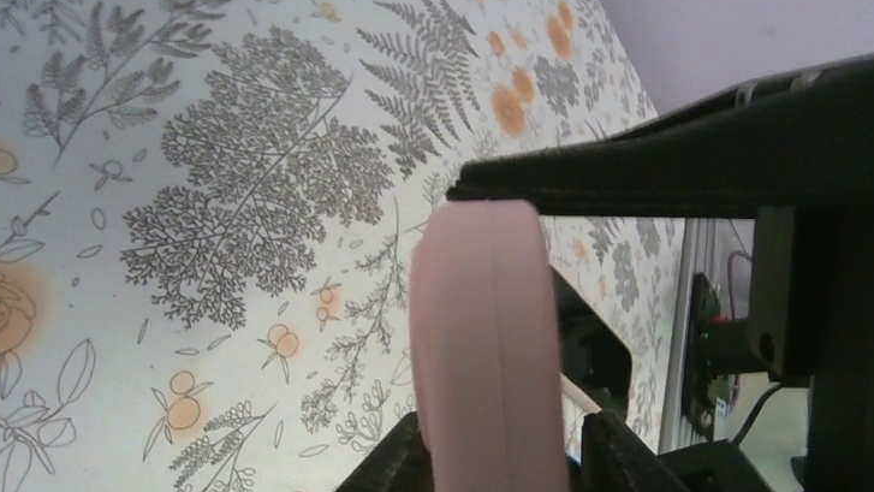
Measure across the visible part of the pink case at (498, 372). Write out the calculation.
Real size ≈ 1.9 cm
Opposite edges: (414, 378), (559, 368)
Size in pixels = √((559 − 414)² + (378 − 368)²) = 145 px
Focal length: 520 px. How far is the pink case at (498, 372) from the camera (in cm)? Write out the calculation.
Distance = focal length × real size ÷ size in pixels = 520 × 1.9 ÷ 145 = 6.8 cm
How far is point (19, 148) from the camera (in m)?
0.17
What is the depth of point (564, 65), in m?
0.50
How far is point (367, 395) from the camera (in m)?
0.25
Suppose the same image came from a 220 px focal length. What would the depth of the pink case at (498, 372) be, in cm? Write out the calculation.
Distance = focal length × real size ÷ size in pixels = 220 × 1.9 ÷ 145 = 2.9 cm
